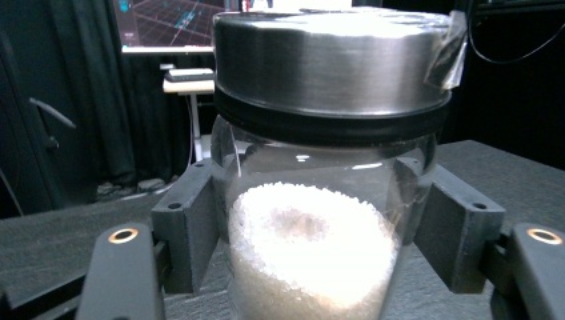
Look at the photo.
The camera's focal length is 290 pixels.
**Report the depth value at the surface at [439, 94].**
65 millimetres

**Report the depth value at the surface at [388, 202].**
72 millimetres

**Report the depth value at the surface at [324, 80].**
59 millimetres

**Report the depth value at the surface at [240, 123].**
69 millimetres

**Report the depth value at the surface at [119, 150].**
1686 millimetres

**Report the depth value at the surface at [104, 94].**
1567 millimetres

